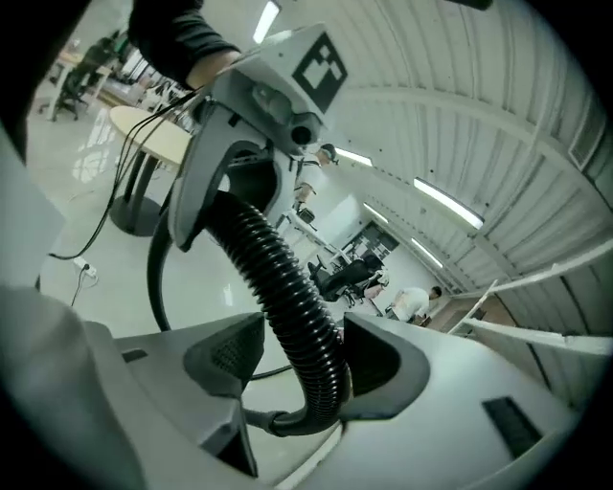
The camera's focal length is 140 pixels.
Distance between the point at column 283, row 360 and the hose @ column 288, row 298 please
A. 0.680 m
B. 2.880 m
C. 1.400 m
C
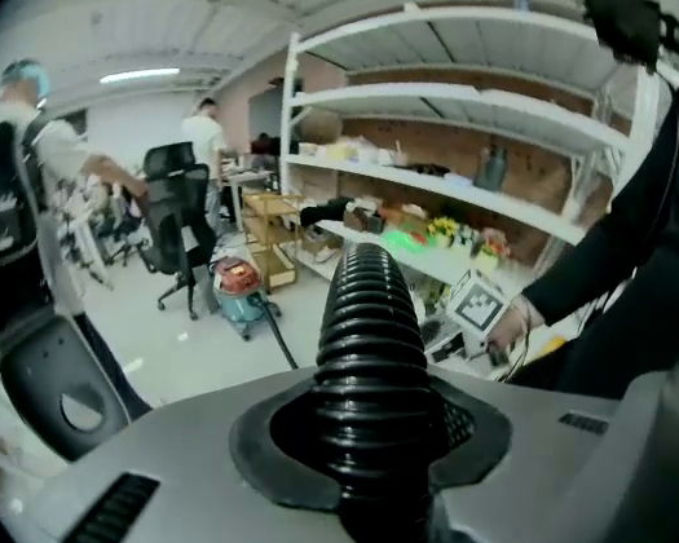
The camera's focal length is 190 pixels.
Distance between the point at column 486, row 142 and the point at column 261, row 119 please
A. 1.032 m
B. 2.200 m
B
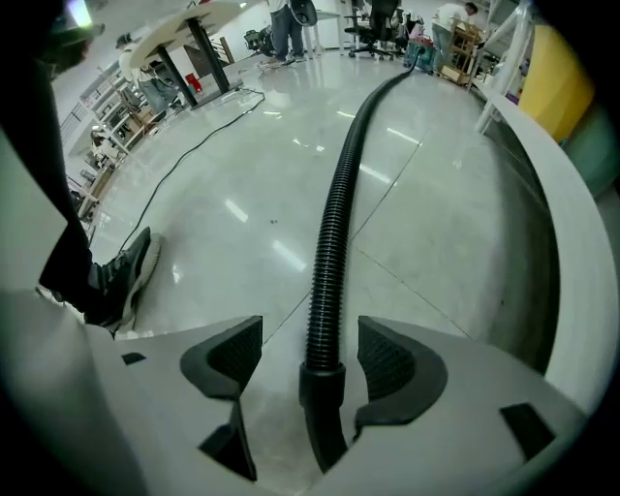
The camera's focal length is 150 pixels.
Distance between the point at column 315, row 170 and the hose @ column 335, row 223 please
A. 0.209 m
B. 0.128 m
B
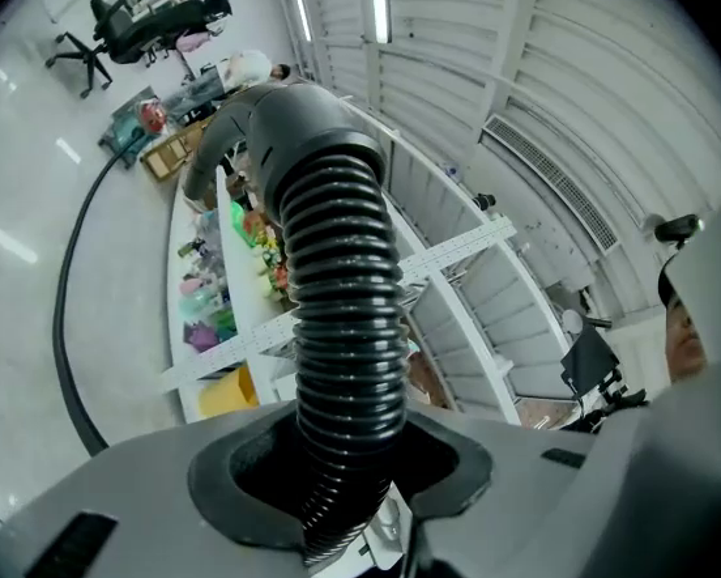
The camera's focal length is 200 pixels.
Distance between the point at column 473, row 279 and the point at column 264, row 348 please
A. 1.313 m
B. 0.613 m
A
